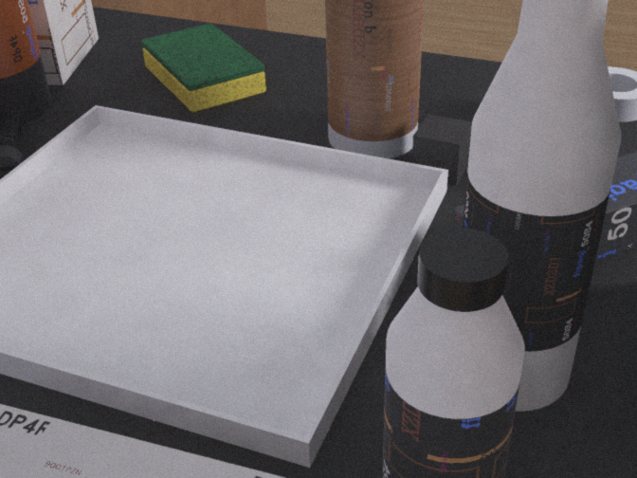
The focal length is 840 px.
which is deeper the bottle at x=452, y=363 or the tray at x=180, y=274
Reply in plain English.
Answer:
Of the pair the bottle at x=452, y=363 and the tray at x=180, y=274, the one farther out is the tray.
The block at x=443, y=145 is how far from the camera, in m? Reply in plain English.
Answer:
In this image, the depth of the block at x=443, y=145 is roughly 0.545 m.
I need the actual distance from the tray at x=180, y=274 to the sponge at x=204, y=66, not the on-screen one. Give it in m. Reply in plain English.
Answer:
The direct distance between the tray at x=180, y=274 and the sponge at x=204, y=66 works out to 0.232 m.
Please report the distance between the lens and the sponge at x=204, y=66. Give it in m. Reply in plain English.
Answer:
Seen from the camera, the sponge at x=204, y=66 lies at a depth of 0.658 m.
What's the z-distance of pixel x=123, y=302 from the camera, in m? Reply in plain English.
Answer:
Relative to the camera, pixel x=123, y=302 sits at a depth of 0.469 m.
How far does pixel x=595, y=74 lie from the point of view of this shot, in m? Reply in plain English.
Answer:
From the viewpoint of this photo, pixel x=595, y=74 is 0.310 m away.
